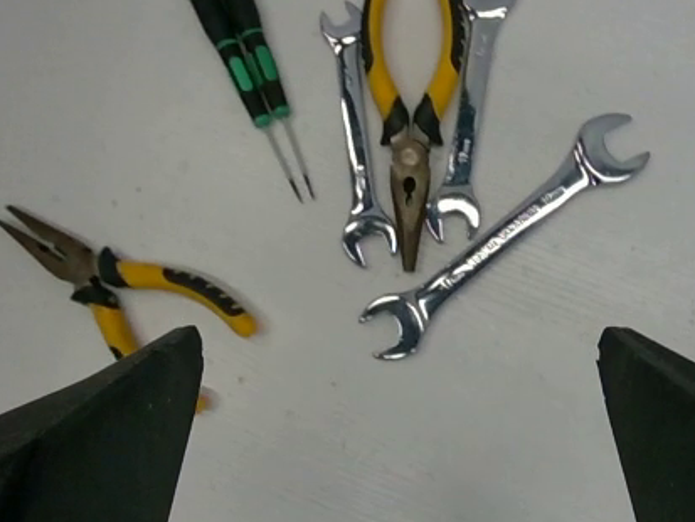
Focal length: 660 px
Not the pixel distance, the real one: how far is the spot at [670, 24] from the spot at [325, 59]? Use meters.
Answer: 0.191 m
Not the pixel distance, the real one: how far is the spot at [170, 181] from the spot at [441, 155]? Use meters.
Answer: 0.151 m
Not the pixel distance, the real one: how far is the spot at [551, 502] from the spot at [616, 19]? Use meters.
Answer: 0.259 m
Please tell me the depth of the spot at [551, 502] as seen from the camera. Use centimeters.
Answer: 32.6 cm
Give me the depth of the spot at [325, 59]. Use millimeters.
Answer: 371 mm
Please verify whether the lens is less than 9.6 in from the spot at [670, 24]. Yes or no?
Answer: no
